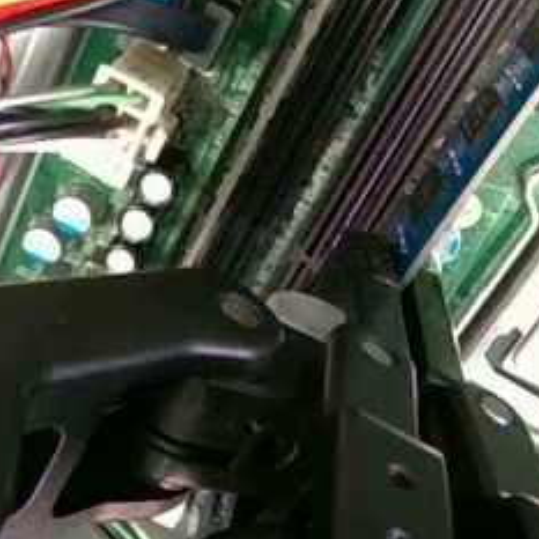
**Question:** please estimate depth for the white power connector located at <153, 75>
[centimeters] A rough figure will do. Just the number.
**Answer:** 15

